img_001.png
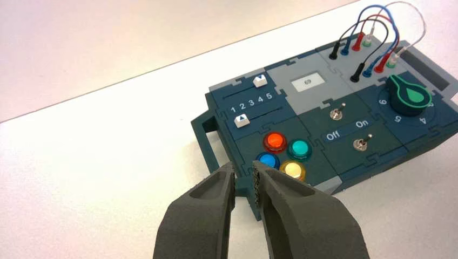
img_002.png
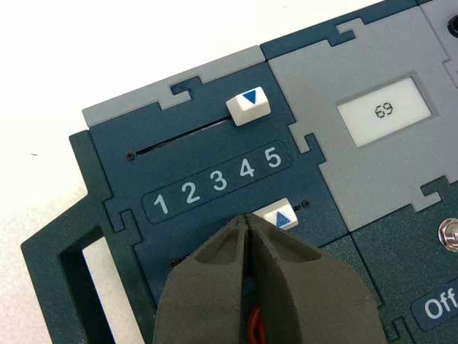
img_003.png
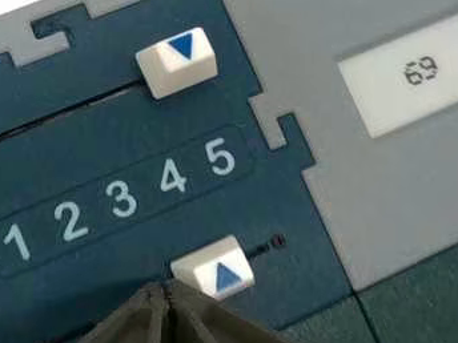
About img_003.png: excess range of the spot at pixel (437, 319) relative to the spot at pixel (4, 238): 0.029 m
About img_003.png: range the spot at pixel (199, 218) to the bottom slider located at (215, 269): 0.016 m
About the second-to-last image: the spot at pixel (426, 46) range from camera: 0.177 m
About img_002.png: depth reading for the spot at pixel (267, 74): 0.165 m
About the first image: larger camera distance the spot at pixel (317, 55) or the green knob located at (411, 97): the spot at pixel (317, 55)
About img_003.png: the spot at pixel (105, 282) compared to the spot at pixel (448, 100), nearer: the spot at pixel (105, 282)
